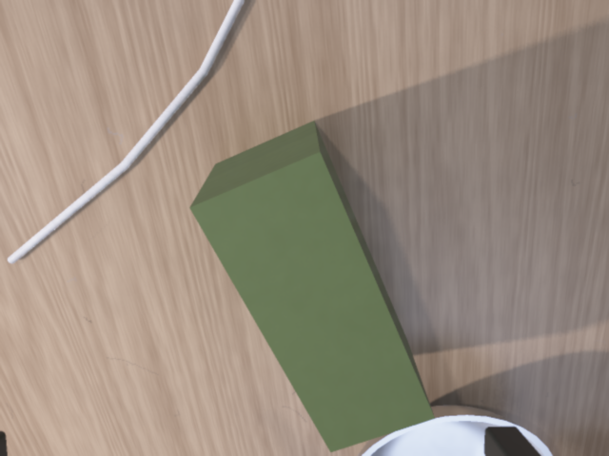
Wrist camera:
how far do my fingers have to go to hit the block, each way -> 1.7 cm right, 2.4 cm up and 4.5 cm forward
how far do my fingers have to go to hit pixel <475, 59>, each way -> 7.5 cm right, 10.0 cm up and 7.1 cm forward
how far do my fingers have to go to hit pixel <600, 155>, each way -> 12.9 cm right, 6.7 cm up and 8.0 cm forward
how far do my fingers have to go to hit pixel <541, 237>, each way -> 11.3 cm right, 3.3 cm up and 9.0 cm forward
